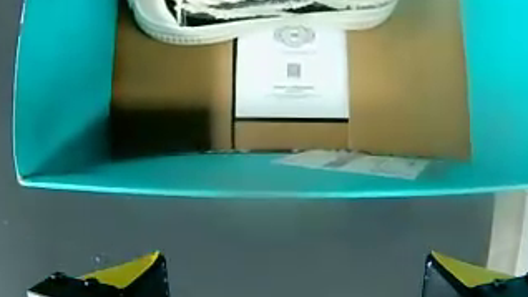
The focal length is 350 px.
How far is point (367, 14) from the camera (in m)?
0.311
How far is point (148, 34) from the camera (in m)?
0.324
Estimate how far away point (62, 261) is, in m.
0.346
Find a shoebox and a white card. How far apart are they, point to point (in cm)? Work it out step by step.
Shoebox: at (125, 113), depth ~ 34.2 cm
White card: at (291, 68), depth ~ 34.6 cm
Gap in the image plane ~ 18.3 cm
Depth gap = 34.6 - 34.2 = 0.4 cm
Total distance = sqrt(gap in the image plane**2 + depth gap**2) = sqrt(18.3**2 + 0.4**2) = 18.3 cm
